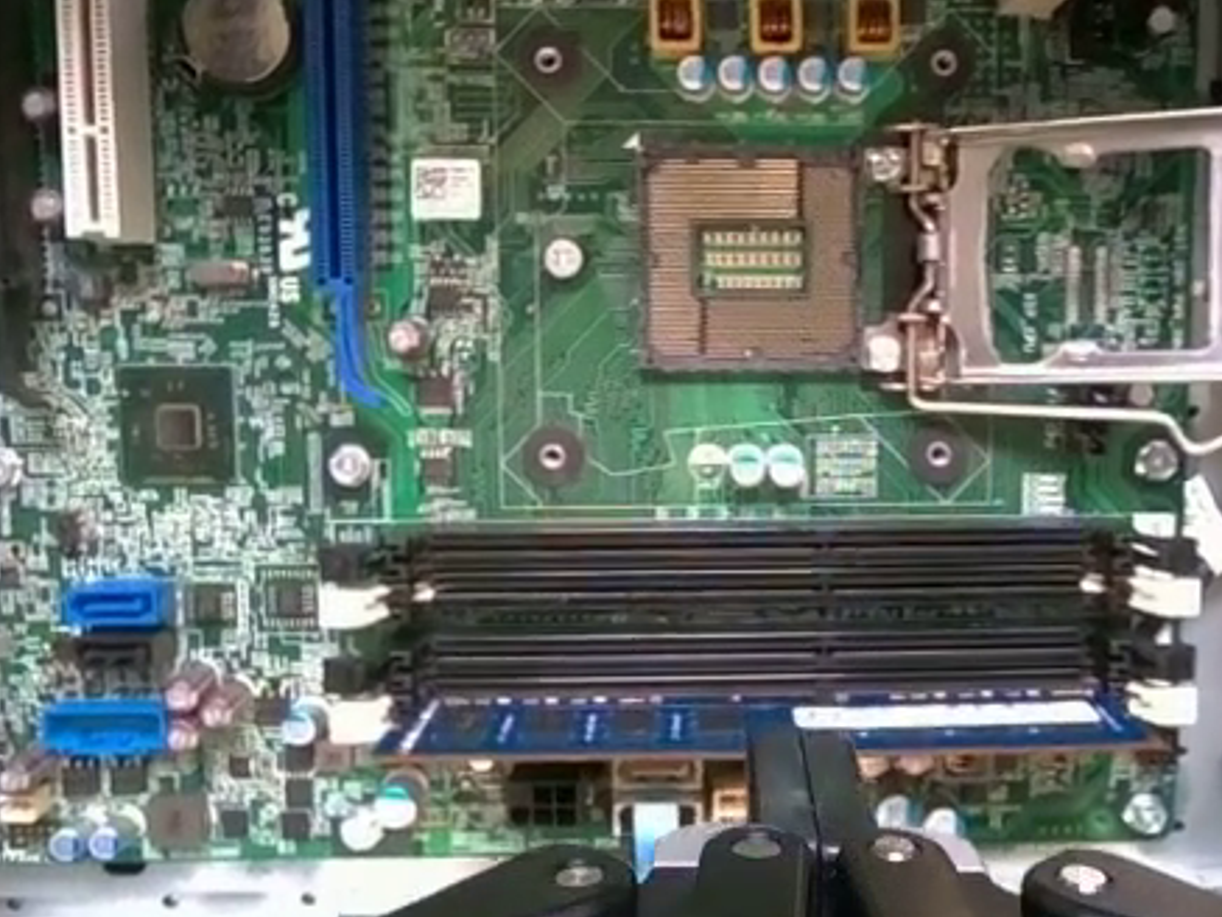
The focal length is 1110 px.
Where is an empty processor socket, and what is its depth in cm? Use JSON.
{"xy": [750, 258], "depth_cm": 21.0}
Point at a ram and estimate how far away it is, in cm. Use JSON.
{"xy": [678, 725], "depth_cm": 20.0}
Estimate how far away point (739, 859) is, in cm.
11.3
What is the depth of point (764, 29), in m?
0.202
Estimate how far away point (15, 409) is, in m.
0.209
